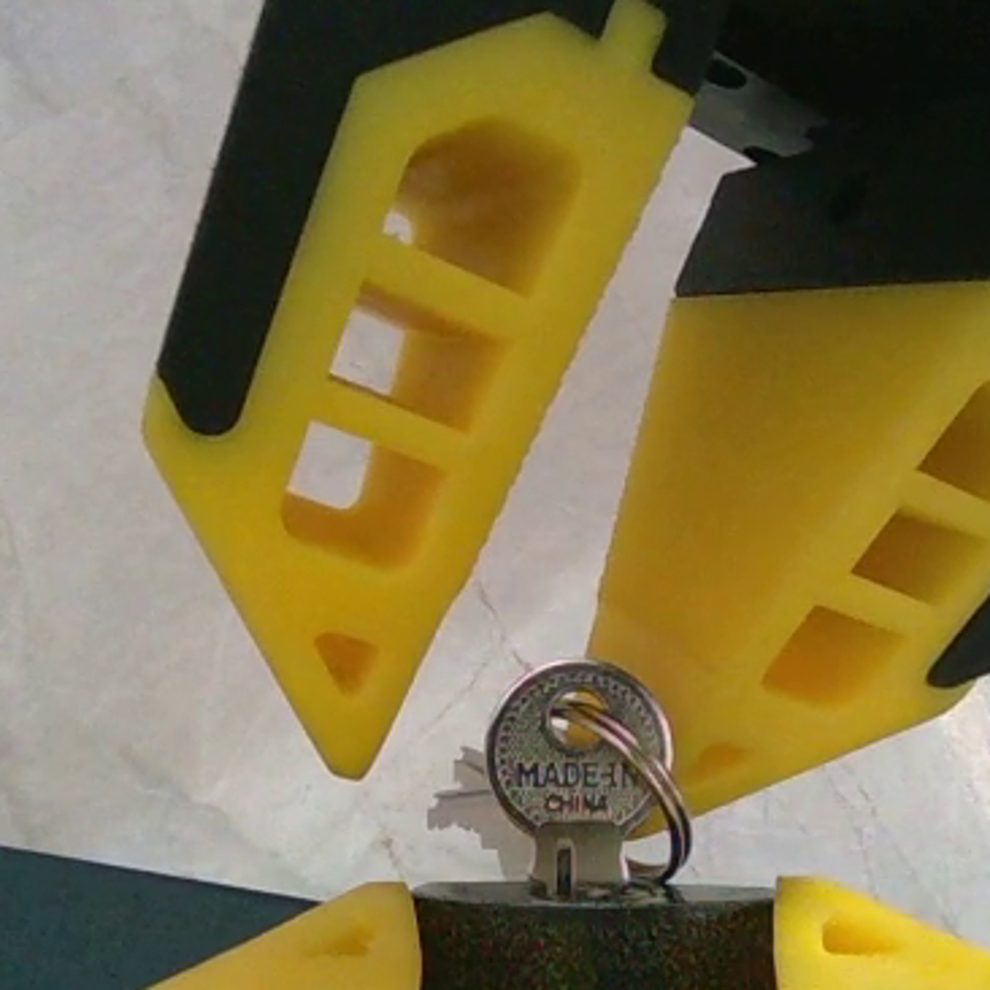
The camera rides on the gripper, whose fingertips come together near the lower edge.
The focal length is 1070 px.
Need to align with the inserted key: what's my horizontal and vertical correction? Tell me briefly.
About 0.2cm to the left and 1.4cm up.
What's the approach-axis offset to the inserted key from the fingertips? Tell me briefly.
Roughly 0.8cm ahead of the tips.
